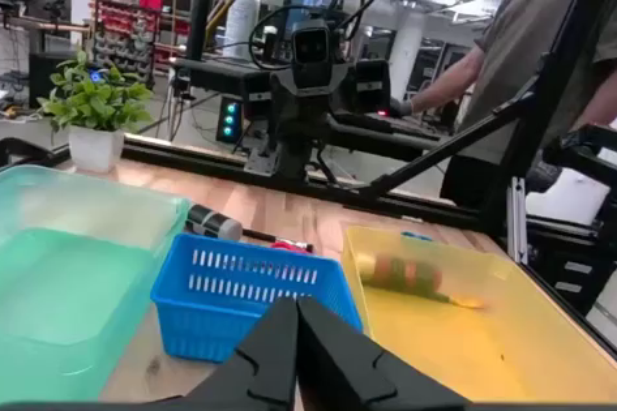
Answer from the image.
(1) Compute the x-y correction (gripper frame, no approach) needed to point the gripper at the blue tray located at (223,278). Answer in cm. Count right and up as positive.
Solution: -4.3, -11.4
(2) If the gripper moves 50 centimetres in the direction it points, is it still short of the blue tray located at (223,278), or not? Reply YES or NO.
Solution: NO
